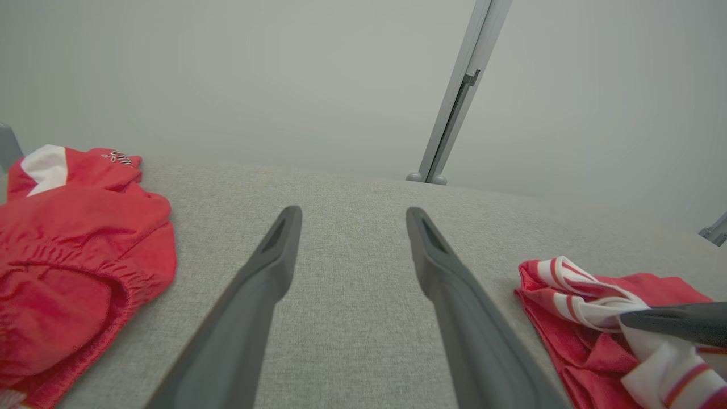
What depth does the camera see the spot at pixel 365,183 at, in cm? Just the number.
37.9

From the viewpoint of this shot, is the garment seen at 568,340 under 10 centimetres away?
No.

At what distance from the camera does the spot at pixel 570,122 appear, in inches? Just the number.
26.2

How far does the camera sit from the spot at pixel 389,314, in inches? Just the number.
8.0

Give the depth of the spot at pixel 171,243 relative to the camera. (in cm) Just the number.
21.4

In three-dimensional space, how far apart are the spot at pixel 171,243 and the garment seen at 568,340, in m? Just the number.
0.308

